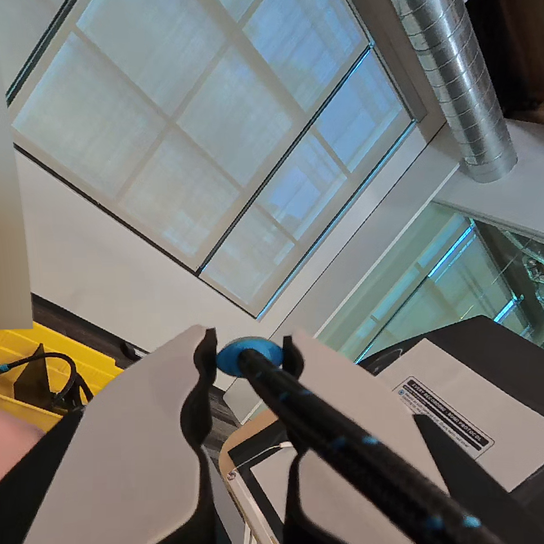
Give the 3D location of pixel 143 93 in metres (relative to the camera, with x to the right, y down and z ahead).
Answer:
(-0.784, -1.034, 2.985)

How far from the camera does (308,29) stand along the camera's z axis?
3.36 metres

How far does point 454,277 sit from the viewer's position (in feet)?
16.42

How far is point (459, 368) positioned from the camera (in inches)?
20.98

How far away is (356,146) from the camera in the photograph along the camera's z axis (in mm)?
3855

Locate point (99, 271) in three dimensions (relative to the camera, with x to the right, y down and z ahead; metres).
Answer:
(-1.177, 0.023, 3.118)

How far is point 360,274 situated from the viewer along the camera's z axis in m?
3.73

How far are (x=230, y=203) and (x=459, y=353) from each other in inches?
120.18

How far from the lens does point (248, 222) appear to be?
3.62m

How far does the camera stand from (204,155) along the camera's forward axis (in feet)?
10.79

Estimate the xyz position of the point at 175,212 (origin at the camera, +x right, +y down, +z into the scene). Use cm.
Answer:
(-68.0, -37.9, 331.8)

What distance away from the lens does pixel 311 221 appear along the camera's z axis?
390.2 centimetres

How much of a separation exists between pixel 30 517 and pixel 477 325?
67.5cm

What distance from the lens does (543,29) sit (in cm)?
336.1
